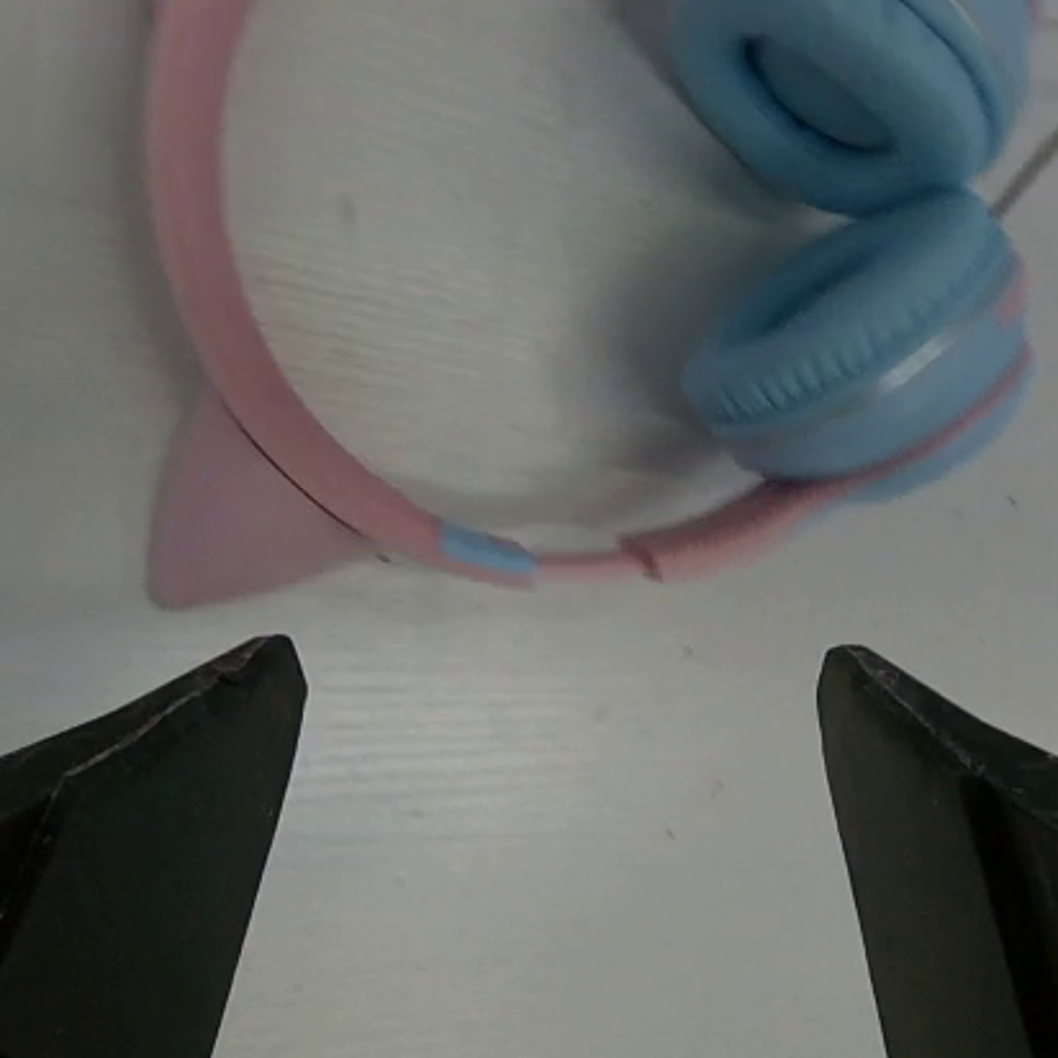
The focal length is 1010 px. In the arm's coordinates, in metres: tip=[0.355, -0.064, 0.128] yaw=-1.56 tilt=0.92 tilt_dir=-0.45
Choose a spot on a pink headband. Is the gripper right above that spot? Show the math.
Pink headband: pixel (270, 504)
Going straight down, the gripper lands at: (349, 584)
Offset right in the picture ≈ -0.018 m
Offset up in the picture ≈ 0.020 m
Picture right, in the arm's axes = (cos(yaw), sin(yaw)) = (cos(-1.56), sin(-1.56)) = (0.011, -1.000)
Picture up, in the arm's axes = (-sin(yaw), cos(yaw)) = (1.000, 0.011)
Move = offset right × picture right + offset up × picture up = -0.018 × (0.011, -1.000) + 0.020 × (1.000, 0.011) = (0.020, 0.018) m
New position = tip + move = (0.355, -0.064) + (0.020, 0.018) = (0.375, -0.046) m
Length of the move = √(0.020² + 0.018²) = 0.027 m
Lined up (within 0.02 m)? 0.027 ≥ 0.02, so no
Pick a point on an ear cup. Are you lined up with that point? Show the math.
Ear cup: pixel (858, 68)
Going straight down, the gripper lands at: (349, 584)
Offset right in the picture ≈ 0.086 m
Offset up in the picture ≈ 0.111 m
Picture right, in the arm's axes = (cos(yaw), sin(yaw)) = (cos(-1.56), sin(-1.56)) = (0.011, -1.000)
Picture up, in the arm's axes = (-sin(yaw), cos(yaw)) = (1.000, 0.011)
Move = offset right × picture right + offset up × picture up = 0.086 × (0.011, -1.000) + 0.111 × (1.000, 0.011) = (0.112, -0.085) m
New position = tip + move = (0.355, -0.064) + (0.112, -0.085) = (0.467, -0.149) m
Length of the move = √(0.112² + (-0.085)²) = 0.141 m
Lined up (within 0.02 m)? 0.141 ≥ 0.02, so no
